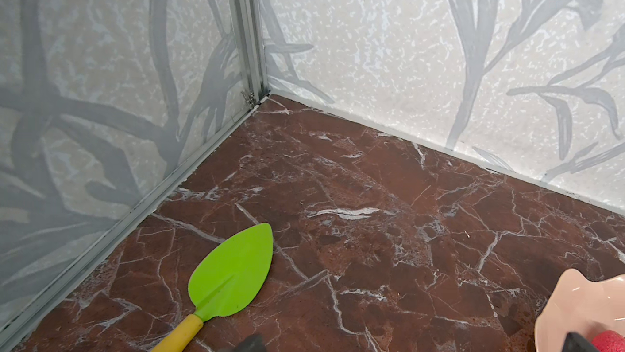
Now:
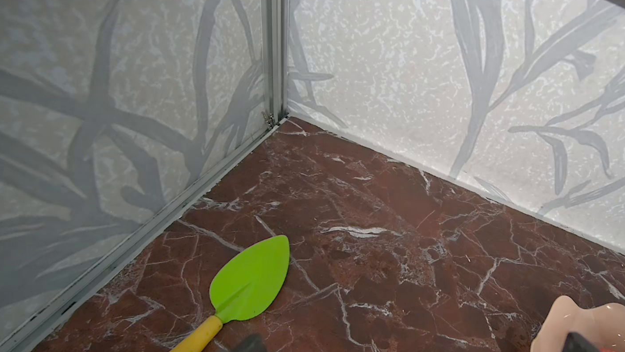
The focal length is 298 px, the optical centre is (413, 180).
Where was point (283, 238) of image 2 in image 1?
[266, 226]
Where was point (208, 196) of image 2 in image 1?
[184, 186]
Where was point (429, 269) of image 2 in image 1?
[425, 248]
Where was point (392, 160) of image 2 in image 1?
[383, 134]
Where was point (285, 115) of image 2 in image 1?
[266, 93]
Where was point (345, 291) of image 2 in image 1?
[335, 278]
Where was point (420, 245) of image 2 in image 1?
[415, 223]
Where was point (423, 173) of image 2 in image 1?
[417, 146]
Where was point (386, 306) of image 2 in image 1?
[380, 291]
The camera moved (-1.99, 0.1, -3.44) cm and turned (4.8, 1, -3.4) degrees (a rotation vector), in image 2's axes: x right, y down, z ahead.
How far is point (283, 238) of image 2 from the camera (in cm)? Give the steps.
Same point in image 1: (266, 226)
Lens distortion: small
Without the rotation = (266, 226) rotated by (-4.8, -1, 3.4) degrees = (254, 243)
Disparity in x = 254 - 283 = -29 px
Pixels from centre = 254 - 413 = -159 px
Depth = (focal length × move right - pixels from centre × move ahead) / disparity = (298 × (-1.99) - (-159) × (-3.44)) / (-29) = (-593.02 - 546.96) / (-29) = -1139.98 / (-29) = 39.3 cm
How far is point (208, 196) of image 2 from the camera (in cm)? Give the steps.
Same point in image 1: (184, 186)
Lens distortion: small
Without the rotation = (184, 186) rotated by (-4.8, -1, 3.4) degrees = (174, 197)
Disparity in x = 174 - 208 = -34 px
Pixels from centre = 174 - 413 = -239 px
Depth = (focal length × move right - pixels from centre × move ahead) / disparity = (298 × (-1.99) - (-239) × (-3.44)) / (-34) = (-593.02 - 822.16) / (-34) = -1415.18 / (-34) = 41.6 cm
